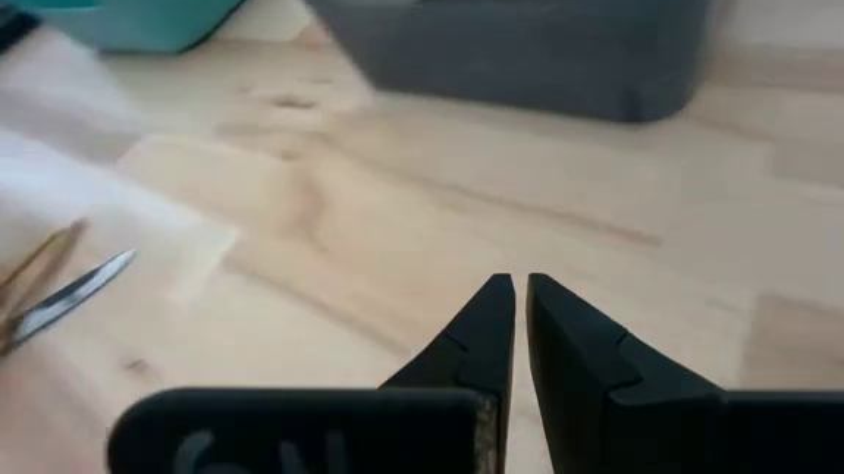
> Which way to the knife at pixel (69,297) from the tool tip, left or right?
left
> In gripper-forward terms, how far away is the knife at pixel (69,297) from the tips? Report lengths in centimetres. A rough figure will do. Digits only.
11
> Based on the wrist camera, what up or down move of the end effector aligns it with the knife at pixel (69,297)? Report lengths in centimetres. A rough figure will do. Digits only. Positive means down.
7
